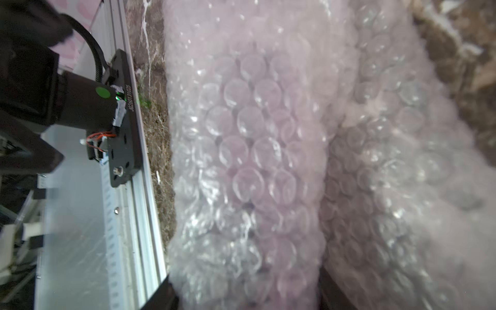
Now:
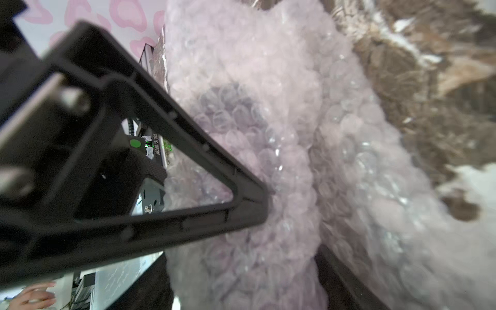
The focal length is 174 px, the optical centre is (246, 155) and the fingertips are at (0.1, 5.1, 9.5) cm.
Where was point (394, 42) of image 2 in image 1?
[437, 24]
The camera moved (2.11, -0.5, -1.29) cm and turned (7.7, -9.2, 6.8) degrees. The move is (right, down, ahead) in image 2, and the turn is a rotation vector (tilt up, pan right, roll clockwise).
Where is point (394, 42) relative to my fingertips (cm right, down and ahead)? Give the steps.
In image 1: (437, 24)
Lens distortion: small
Without the rotation = (437, 24) rotated by (-7.7, 9.2, -6.8) degrees = (466, 12)
Disparity in x = 466 − 394 = 72 px
Pixels from centre = 466 − 246 = 220 px
Depth = (focal length × move right − pixels from centre × move ahead) / disparity = (174 × 2.11 − 220 × (-1.29)) / 72 = (367.14 − (-283.8)) / 72 = 650.94 / 72 = 9.0 cm
Right of the camera ≈ 7.7 cm
Down from the camera ≈ -5.5 cm
Offset = (right, down, depth) − fingertips = (7.7, -5.5, 9.0) − (0.1, 5.1, 9.5) = (7.6, -10.6, -0.5) cm
Between the fingers? no
